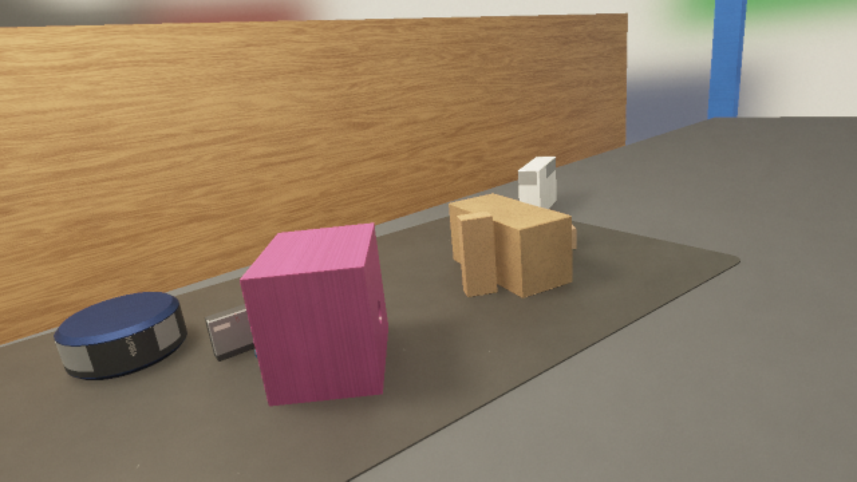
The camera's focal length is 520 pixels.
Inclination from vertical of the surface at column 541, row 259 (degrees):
0
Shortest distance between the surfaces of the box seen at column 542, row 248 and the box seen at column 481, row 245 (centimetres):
0.5
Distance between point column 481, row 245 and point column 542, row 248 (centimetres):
5.0
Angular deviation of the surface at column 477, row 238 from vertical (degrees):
0
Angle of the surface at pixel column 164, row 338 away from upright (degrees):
0
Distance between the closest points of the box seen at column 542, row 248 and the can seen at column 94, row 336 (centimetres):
25.3
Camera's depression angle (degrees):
18
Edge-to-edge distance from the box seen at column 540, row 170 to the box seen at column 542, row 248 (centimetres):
11.1
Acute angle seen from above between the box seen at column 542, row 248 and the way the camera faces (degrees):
24
